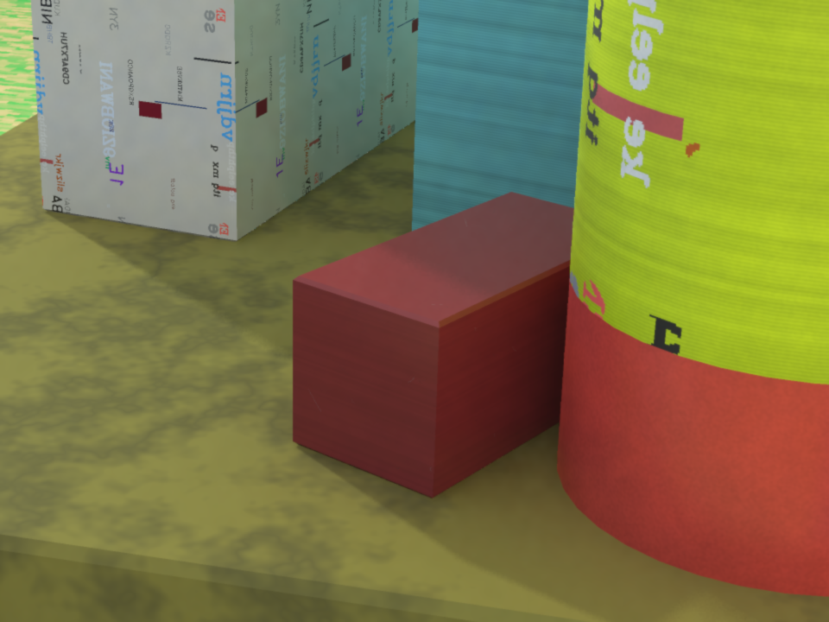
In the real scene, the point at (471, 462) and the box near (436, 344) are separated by 31 mm, point to point.
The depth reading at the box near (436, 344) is 300 mm.
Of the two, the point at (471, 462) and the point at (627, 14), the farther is the point at (471, 462).
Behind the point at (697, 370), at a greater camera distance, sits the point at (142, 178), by 166 mm.
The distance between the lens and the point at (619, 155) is 280 mm.
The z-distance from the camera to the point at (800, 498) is 278 mm.
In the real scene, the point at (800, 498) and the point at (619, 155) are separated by 66 mm, point to point.
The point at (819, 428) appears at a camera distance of 273 mm.
